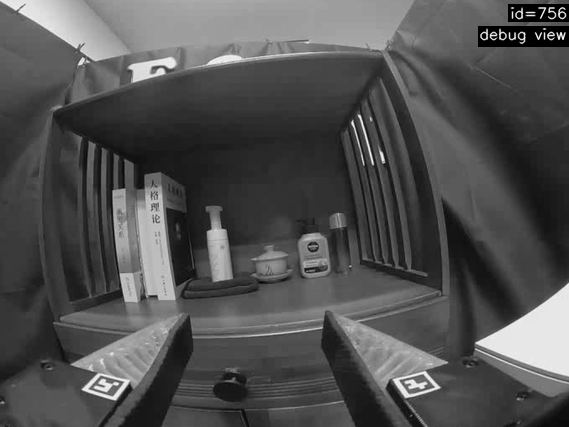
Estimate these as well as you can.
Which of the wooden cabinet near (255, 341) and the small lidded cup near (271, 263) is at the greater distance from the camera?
small lidded cup
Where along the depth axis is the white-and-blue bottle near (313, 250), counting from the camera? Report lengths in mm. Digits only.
557
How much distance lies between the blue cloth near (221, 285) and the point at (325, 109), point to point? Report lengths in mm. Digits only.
428
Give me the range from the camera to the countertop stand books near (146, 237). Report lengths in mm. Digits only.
464
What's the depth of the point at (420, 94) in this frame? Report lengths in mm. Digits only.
1156
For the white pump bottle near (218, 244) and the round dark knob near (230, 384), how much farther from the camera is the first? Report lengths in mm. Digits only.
304
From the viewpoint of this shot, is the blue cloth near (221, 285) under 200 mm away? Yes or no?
no
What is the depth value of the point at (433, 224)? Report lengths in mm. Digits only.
305
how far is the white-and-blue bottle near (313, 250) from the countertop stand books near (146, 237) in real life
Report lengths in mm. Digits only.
328
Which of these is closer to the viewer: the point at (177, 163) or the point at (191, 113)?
point at (191, 113)
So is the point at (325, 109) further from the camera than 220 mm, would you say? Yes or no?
yes
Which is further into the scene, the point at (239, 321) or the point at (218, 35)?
point at (218, 35)
